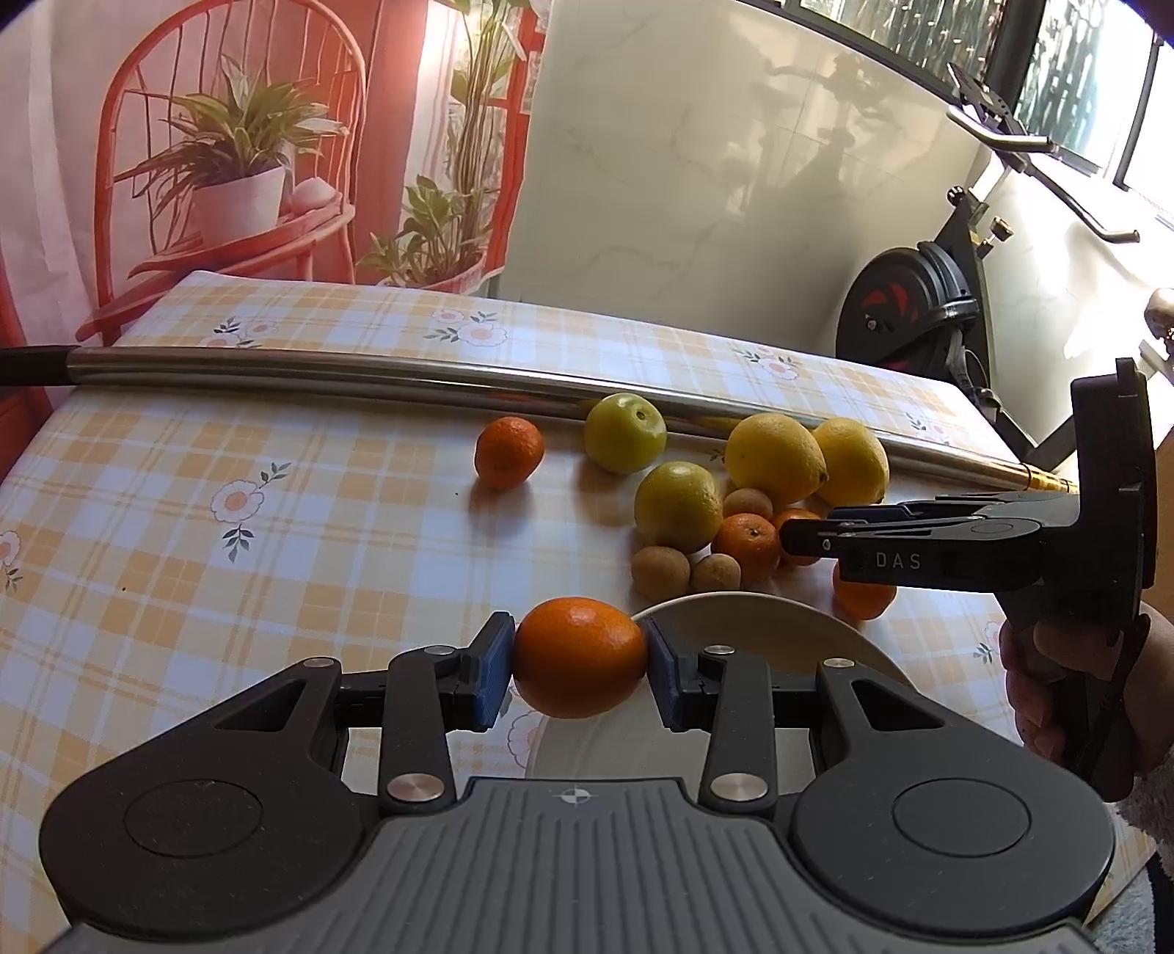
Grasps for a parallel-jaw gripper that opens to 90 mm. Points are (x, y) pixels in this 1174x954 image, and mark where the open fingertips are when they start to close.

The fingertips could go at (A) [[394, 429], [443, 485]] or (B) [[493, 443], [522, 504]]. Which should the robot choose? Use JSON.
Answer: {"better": "B", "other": "misses"}

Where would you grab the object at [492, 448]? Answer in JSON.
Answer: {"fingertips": [[453, 439], [571, 503]]}

